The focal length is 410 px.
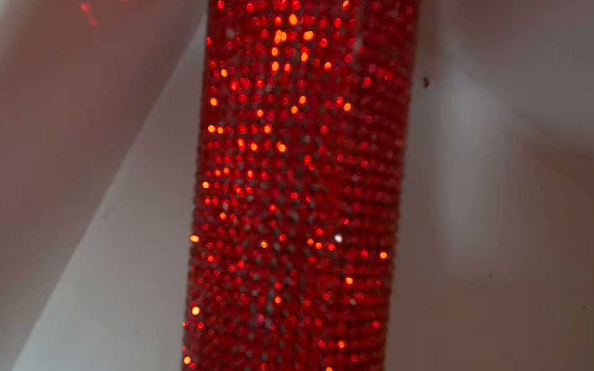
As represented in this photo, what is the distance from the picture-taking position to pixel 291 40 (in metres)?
0.07

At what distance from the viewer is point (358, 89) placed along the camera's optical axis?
0.223 ft

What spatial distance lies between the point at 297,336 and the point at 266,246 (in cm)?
1.4

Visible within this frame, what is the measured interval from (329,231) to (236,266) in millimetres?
16

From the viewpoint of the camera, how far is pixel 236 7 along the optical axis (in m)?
0.07

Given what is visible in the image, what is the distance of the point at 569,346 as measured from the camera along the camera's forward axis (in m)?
0.12

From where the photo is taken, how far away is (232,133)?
0.222 feet

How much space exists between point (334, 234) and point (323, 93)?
0.068 feet

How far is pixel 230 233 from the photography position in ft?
0.22

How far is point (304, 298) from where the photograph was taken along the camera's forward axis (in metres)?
0.06

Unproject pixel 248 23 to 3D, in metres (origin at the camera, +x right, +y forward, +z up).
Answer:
(-0.008, 0.068, 0.024)

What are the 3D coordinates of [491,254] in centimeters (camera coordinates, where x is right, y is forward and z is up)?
(5.3, 11.7, -1.8)

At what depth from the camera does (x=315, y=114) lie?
0.07 metres

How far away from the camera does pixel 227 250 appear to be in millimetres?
66

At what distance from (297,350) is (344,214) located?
0.02 m

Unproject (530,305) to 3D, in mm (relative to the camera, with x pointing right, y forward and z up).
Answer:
(66, 120, -32)
